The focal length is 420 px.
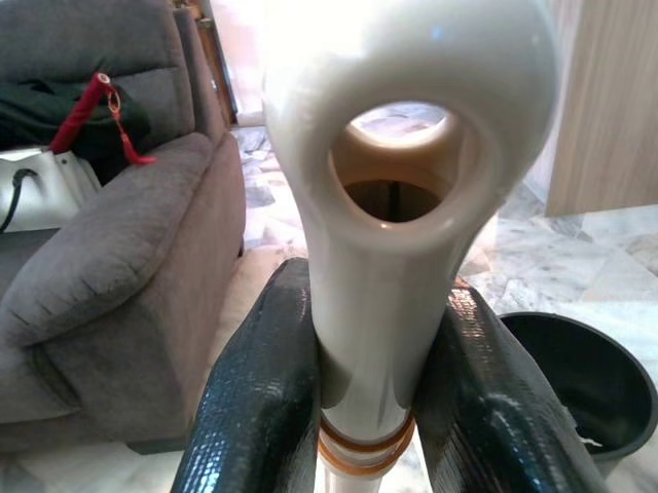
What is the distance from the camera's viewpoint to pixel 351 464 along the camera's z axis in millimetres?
92

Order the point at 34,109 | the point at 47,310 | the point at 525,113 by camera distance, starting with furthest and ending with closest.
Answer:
the point at 34,109 → the point at 47,310 → the point at 525,113

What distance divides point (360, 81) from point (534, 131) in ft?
0.089

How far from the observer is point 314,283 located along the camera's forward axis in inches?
2.54

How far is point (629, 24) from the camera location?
1.189m

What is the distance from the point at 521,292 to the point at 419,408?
1.243m

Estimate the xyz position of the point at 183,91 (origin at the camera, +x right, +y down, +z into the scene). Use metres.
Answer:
(-0.391, -0.398, 1.096)

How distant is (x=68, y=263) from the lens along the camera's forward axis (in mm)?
674

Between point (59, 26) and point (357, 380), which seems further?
point (59, 26)

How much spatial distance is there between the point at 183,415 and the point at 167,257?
336 millimetres

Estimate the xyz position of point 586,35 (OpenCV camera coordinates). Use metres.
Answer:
(0.729, -0.598, 1.202)

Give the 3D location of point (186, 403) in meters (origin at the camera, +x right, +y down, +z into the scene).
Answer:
(-0.299, 0.327, 0.856)

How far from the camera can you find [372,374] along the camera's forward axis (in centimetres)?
6.9

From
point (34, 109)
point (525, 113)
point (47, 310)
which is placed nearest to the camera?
point (525, 113)

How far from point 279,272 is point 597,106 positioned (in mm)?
1539

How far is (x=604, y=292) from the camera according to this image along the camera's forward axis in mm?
1159

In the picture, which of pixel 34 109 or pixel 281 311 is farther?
pixel 34 109

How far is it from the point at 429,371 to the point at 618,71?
60.73 inches

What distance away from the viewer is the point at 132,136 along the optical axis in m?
1.006

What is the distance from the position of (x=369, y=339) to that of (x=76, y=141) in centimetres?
106.8

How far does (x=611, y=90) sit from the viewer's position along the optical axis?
1.279 m

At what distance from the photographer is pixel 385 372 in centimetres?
6.9

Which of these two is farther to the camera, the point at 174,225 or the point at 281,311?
the point at 174,225
